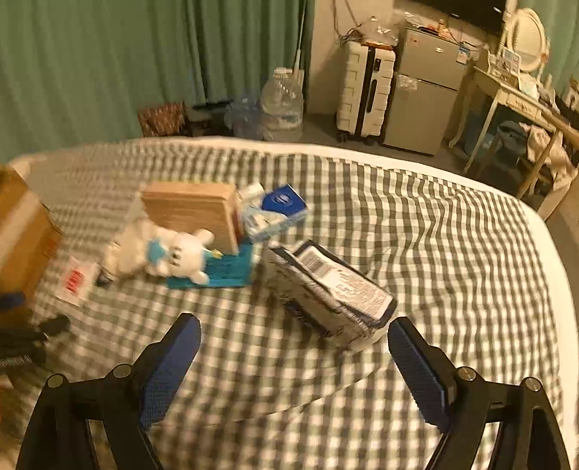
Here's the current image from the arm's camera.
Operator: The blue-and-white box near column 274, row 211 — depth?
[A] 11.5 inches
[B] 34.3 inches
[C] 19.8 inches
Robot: A
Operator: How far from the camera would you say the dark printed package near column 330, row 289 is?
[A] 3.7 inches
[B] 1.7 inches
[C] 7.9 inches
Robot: C
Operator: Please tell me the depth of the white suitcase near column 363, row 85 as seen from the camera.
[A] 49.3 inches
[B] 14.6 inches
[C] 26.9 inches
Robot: A
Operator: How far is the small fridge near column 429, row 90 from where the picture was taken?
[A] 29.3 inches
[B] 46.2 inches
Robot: B
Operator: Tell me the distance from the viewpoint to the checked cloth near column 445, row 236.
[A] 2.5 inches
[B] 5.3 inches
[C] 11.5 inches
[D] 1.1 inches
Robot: C
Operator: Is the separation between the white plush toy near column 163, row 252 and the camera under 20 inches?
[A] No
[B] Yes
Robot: B
